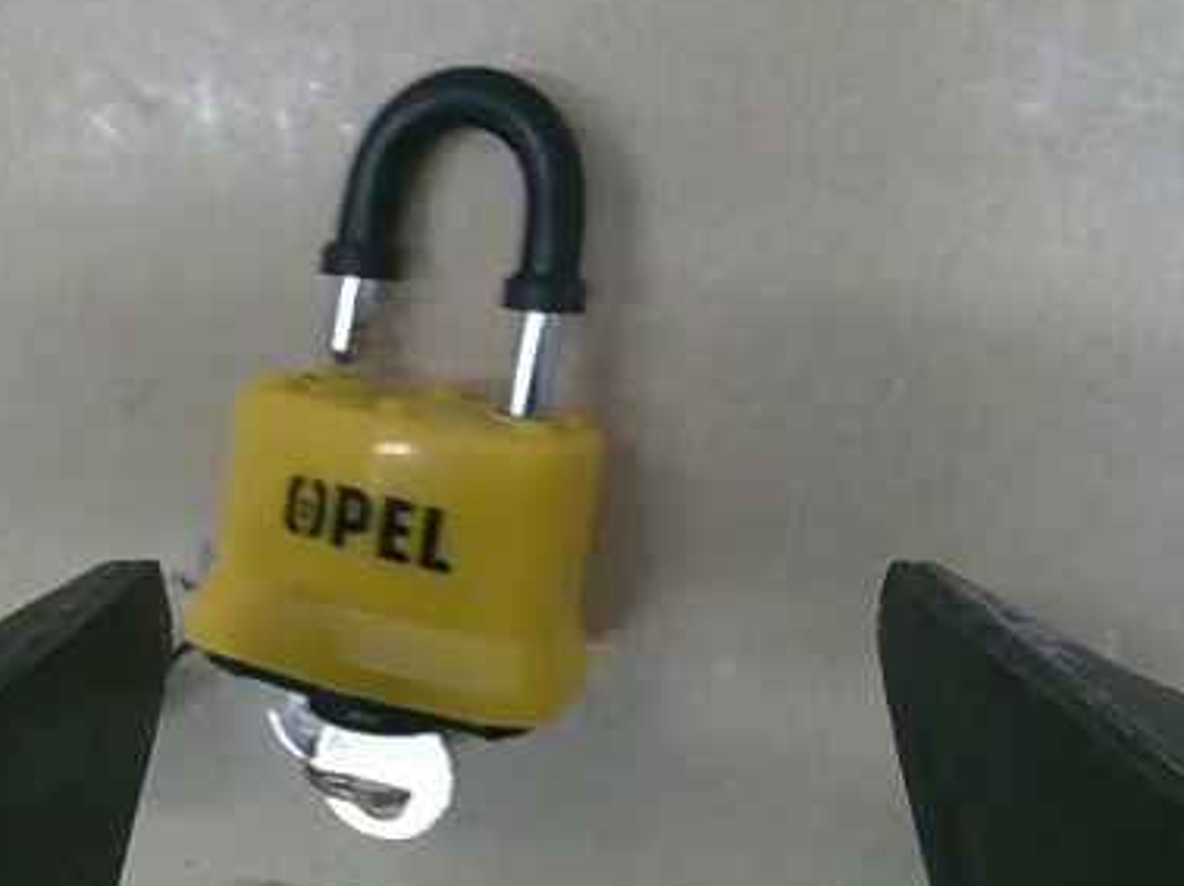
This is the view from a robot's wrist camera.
Can the hand, opened 7 cm, get around the padlock at <396, 580>? Format: JSON Answer: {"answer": true}
So how long's the padlock at <396, 580>? (Unit: cm) Roughly is fine. Format: JSON Answer: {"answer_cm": 8}
Can you estimate how far the black shackle at <458, 101> is from the padlock at <396, 580>? (Unit: cm) Roughly is fine. Format: JSON Answer: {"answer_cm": 6}
